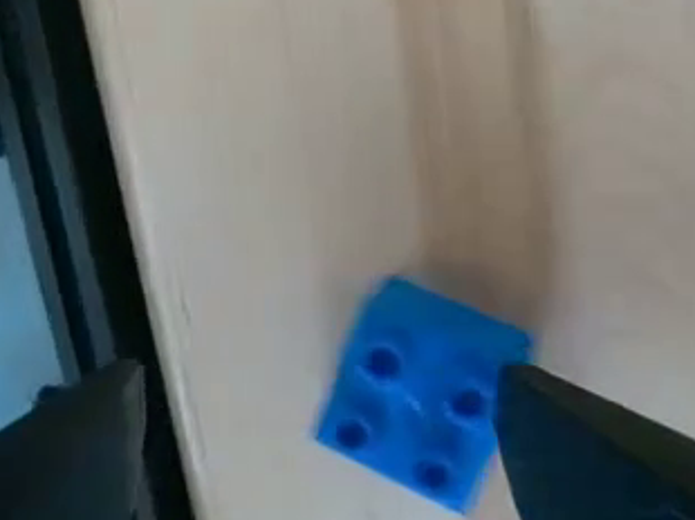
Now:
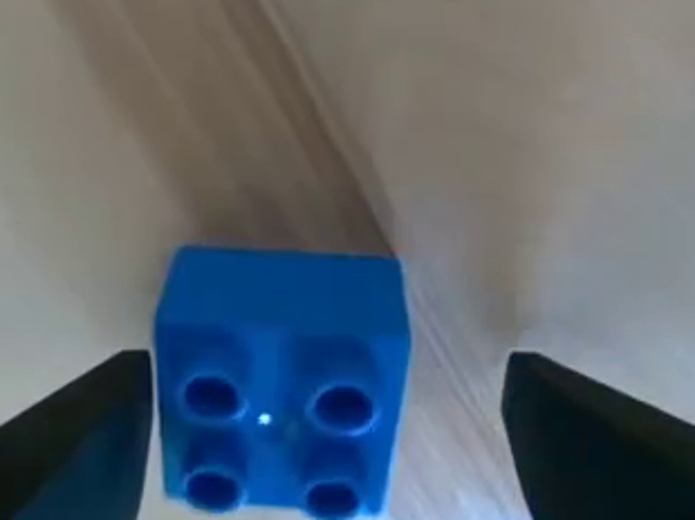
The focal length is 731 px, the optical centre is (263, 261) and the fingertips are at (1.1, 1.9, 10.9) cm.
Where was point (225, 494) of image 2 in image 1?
[357, 440]
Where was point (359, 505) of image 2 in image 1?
[451, 486]
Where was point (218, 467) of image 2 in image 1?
[362, 419]
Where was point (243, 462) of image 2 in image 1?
[379, 424]
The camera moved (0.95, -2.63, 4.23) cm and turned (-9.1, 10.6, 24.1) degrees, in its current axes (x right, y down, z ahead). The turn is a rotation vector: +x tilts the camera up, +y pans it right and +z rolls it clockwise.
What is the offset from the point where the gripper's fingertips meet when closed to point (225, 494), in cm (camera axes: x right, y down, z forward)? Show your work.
In image 1: (357, 440)
Lens distortion: small
Corrected for the turn = (357, 440) rotated by (9.1, -10.6, -24.1) degrees = (263, 298)
Shift in y = 298 - 494 = -196 px
Pixels from centre = 298 - 261 = 37 px
Depth = (focal length * move down - pixels from centre * move ahead) / shift = (731 * (-2.63) - 37 * 4.23) / (-196) = (-1922.53 - 156.51) / (-196) = -2079.04 / (-196) = 10.6 cm
Right of the camera = (x - centre x) * depth / focal length = (225 - 263) * 10.6 / 731 = -0.6 cm
Down from the camera = (y - centre y) * depth / focal length = (494 - 261) * 10.6 / 731 = 3.4 cm
From the fingertips = (right, down, depth) - fingertips = (-0.6, 3.4, 10.6) - (1.1, 1.9, 10.9) = (-1.7, 1.5, -0.3) cm
Would closing now pinch that exact spot? maybe
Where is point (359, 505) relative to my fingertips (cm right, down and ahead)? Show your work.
In image 1: (451, 486)
Lens distortion: small
Corrected for the turn = (451, 486) rotated by (9.1, -10.6, -24.1) degrees = (359, 299)
Shift in y = 299 - 505 = -206 px
Pixels from centre = 299 - 261 = 38 px
Depth = (focal length * move down - pixels from centre * move ahead) / shift = (731 * (-2.63) - 38 * 4.23) / (-206) = (-1922.53 - 160.74) / (-206) = -2083.27 / (-206) = 10.1 cm
Right of the camera = (x - centre x) * depth / focal length = (359 - 263) * 10.1 / 731 = 1.3 cm
Down from the camera = (y - centre y) * depth / focal length = (505 - 261) * 10.1 / 731 = 3.4 cm
From the fingertips = (right, down, depth) - fingertips = (1.3, 3.4, 10.1) - (1.1, 1.9, 10.9) = (0.2, 1.5, -0.8) cm
Would closing now pinch that exact spot? maybe
